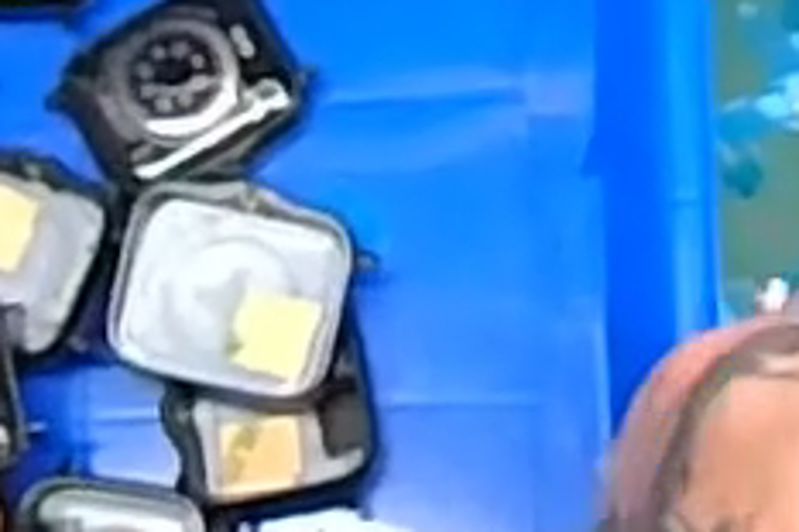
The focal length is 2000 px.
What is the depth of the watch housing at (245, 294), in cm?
37.5
